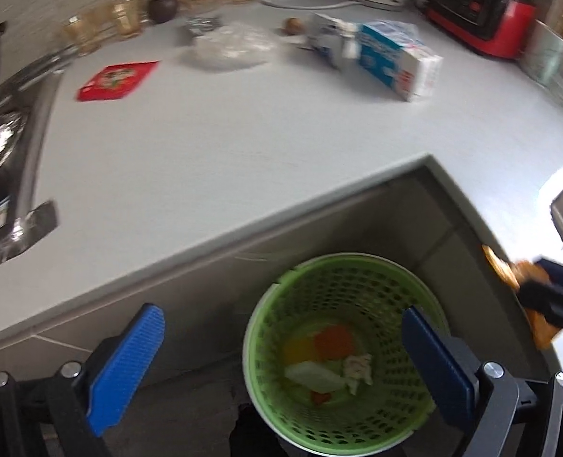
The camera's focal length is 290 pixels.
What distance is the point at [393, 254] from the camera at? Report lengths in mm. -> Approximately 428 mm.
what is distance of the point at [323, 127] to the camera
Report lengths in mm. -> The depth is 283 mm.
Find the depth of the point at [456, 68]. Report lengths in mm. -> It's 374 mm away.
